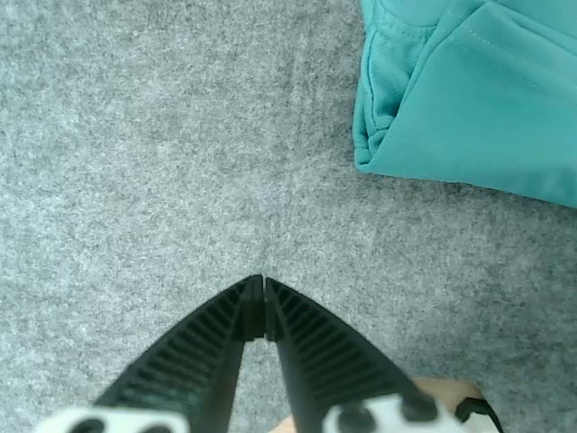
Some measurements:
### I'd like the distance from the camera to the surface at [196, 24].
~19.3 centimeters

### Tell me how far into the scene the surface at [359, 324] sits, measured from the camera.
~21.7 centimeters

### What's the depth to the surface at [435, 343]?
~21.7 centimeters

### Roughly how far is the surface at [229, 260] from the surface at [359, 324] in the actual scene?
~7.7 centimeters

